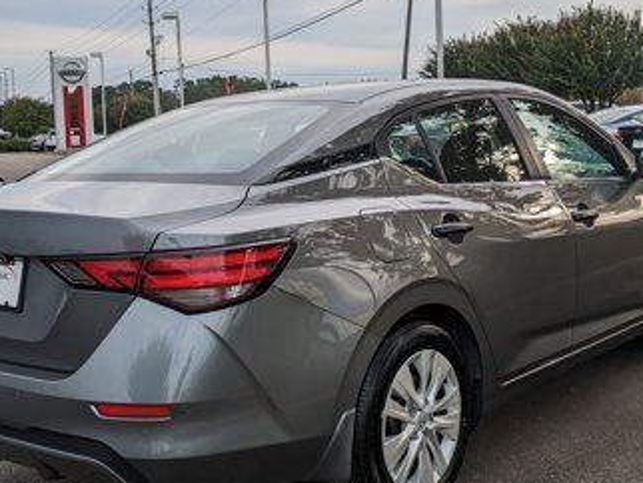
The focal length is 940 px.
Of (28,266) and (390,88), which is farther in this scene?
(390,88)

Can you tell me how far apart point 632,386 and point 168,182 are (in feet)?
8.93

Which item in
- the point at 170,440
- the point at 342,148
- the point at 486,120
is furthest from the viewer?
the point at 486,120

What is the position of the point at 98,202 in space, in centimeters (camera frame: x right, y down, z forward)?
(-70, -12, 298)

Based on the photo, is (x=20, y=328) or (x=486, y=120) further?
(x=486, y=120)

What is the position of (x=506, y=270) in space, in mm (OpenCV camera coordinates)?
(711, 109, 3608)

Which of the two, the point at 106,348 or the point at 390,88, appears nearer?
the point at 106,348

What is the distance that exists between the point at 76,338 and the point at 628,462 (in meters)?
2.25

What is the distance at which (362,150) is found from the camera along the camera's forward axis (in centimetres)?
333

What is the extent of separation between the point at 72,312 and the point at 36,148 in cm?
6074

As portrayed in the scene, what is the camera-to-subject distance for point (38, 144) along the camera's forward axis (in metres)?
61.5

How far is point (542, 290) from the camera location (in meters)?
3.83

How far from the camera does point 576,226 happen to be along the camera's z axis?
4.06 meters

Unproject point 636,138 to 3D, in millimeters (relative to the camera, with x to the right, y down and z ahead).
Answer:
(4205, -1375, 12381)

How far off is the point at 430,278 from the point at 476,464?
3.23 feet

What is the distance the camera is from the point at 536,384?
389 cm

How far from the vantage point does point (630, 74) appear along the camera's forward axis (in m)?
36.5

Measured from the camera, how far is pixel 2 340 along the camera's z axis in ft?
9.64

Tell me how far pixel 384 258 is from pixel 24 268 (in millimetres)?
1123

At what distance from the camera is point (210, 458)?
2.71 metres

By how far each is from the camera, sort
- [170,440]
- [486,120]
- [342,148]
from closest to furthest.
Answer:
[170,440] → [342,148] → [486,120]

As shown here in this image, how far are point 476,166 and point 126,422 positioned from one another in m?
1.76

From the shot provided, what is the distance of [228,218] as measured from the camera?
279 cm
